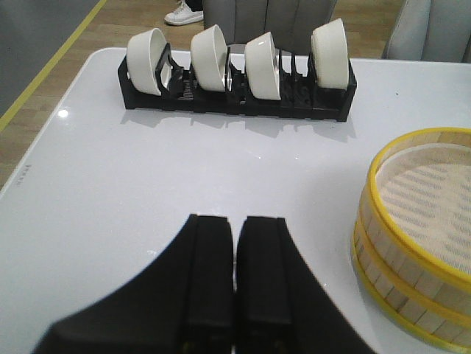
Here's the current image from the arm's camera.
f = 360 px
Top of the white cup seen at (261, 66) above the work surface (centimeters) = 12.3
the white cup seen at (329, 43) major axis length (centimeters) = 10.5
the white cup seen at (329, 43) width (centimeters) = 5.3
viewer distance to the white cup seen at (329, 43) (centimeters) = 58.4
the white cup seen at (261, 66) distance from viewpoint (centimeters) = 59.2
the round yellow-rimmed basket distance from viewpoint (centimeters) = 37.3
